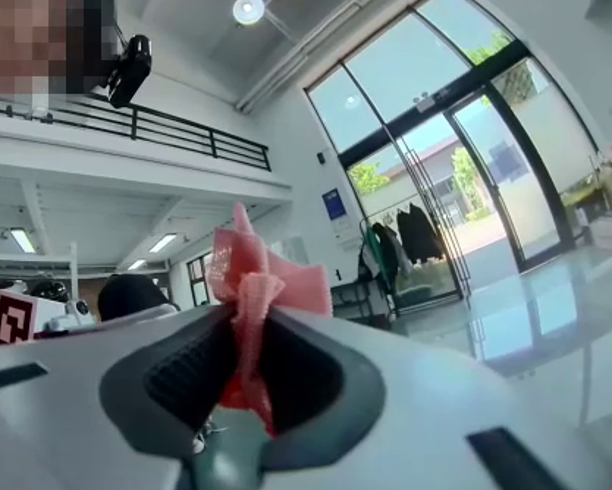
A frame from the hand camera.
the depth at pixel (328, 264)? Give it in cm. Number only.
376.5
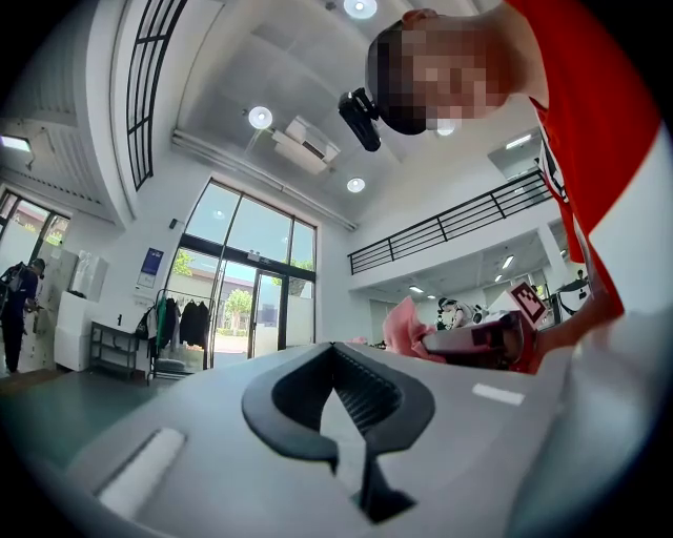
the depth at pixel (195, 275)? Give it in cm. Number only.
260.3
